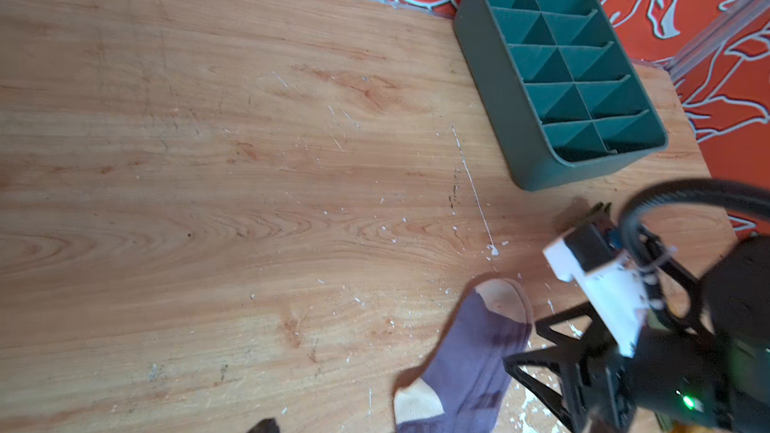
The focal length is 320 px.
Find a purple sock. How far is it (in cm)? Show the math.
Pixel: (447, 407)
Edge pixels: (394, 401), (494, 425)
Size in the image = sqrt((494 - 394)^2 + (425 - 401)^2) = 103 px
True size ≈ 10.4 cm
Distance = focal length * true size / size in the image = 320 * 10.4 / 103 = 32.3 cm
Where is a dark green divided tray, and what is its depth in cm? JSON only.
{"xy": [600, 125], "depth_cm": 45.9}
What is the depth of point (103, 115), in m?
0.293
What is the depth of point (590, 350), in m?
0.233
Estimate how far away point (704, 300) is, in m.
0.160
